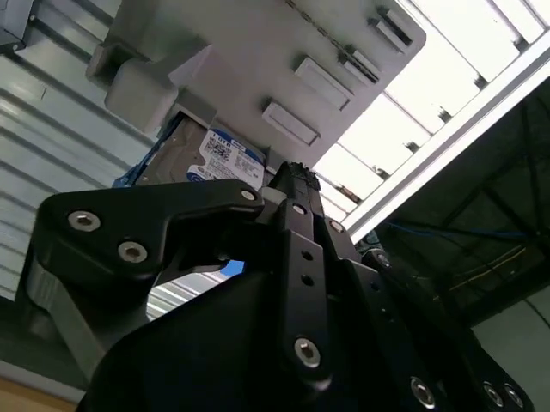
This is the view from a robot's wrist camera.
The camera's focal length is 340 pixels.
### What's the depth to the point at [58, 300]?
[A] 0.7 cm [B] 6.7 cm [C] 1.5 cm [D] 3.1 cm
B

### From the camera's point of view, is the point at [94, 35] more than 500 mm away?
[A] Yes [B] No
B

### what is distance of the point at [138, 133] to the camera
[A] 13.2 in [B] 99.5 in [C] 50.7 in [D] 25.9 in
A

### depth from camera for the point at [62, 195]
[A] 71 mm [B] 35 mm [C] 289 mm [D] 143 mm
A

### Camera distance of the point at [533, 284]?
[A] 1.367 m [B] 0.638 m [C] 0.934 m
A

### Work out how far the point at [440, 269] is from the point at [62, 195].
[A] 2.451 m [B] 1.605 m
B

